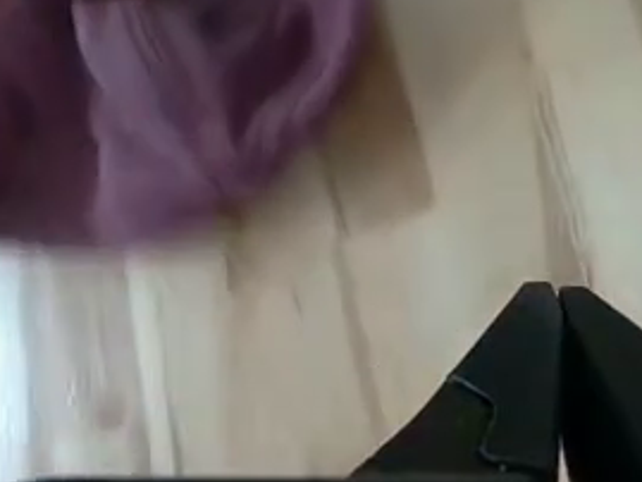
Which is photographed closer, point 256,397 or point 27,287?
point 256,397

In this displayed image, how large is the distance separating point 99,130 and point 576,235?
0.630 feet

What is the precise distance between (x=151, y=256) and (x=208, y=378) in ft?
0.185

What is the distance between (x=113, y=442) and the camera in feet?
1.072

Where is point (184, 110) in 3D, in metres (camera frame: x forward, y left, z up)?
(0.299, 0.048, 0.048)

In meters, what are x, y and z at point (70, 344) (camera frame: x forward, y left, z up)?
(0.344, 0.097, -0.041)

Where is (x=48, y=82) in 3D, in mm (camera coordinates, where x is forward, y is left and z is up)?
(338, 106, 64)

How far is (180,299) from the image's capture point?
323 mm

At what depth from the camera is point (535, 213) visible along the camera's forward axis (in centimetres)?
26.0

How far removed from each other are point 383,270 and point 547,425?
0.720ft

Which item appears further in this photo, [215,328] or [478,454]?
[215,328]

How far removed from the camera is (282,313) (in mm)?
301

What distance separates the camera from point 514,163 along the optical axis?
0.872 feet

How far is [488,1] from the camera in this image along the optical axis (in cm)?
28.0

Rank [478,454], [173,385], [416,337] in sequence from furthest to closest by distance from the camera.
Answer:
1. [173,385]
2. [416,337]
3. [478,454]

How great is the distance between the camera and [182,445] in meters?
0.312

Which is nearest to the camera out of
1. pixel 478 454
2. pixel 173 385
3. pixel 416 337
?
pixel 478 454

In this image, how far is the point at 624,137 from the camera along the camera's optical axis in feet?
0.815

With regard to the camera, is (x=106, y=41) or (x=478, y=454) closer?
(x=478, y=454)

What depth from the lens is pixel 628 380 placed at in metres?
0.073

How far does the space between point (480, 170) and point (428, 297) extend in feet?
0.160

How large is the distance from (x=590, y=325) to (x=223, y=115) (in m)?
0.229

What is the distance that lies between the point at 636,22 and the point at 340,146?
0.119m
